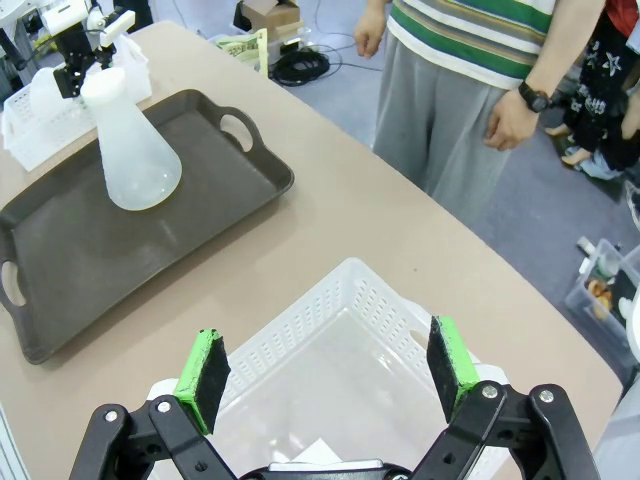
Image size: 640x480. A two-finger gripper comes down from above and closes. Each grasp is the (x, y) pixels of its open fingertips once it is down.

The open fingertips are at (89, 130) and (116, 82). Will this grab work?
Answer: Yes

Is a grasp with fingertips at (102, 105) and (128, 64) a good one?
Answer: No

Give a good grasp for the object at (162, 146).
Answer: [[77, 111], [143, 102]]

